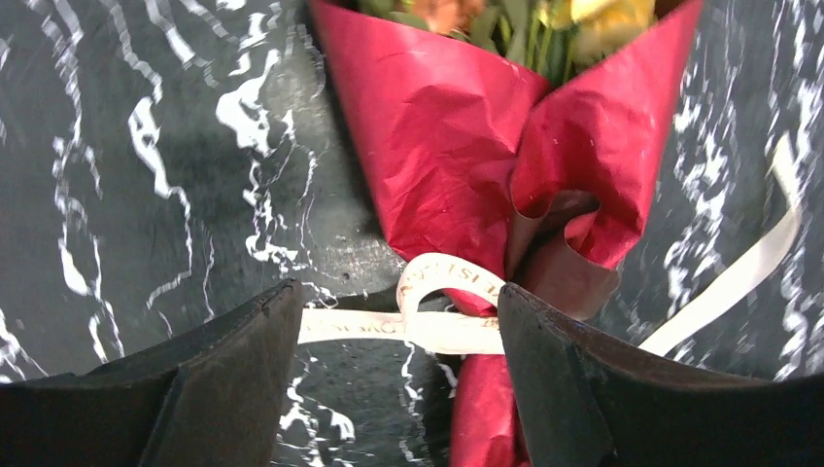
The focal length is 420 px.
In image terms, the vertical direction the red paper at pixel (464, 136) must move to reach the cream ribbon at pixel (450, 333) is down.
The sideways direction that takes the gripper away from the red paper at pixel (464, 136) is left.
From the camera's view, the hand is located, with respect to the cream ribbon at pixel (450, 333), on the left.
